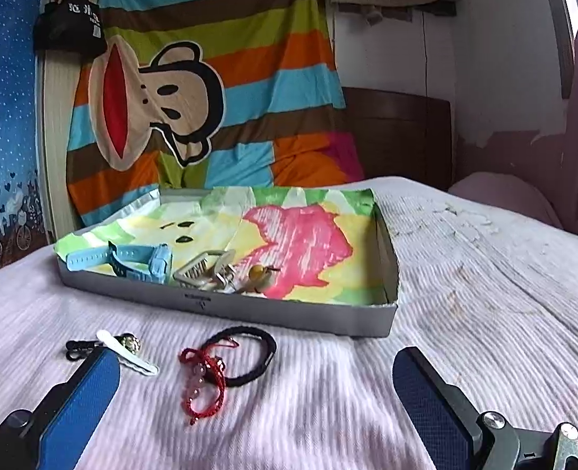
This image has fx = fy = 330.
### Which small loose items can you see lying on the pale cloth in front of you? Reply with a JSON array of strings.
["slim white item", "small dark item", "black loop", "red looped band"]

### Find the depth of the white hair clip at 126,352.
202 millimeters

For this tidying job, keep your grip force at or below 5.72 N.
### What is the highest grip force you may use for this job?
The highest grip force you may use is 5.72 N.

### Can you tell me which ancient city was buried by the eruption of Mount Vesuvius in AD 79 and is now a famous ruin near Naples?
The city was Pompeii.

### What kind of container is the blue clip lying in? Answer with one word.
Tray

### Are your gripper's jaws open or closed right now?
Your gripper's jaws are open.

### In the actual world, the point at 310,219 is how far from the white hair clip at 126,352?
299 millimeters

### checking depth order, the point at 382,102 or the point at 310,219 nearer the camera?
the point at 310,219

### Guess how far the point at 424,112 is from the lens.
1568 millimeters

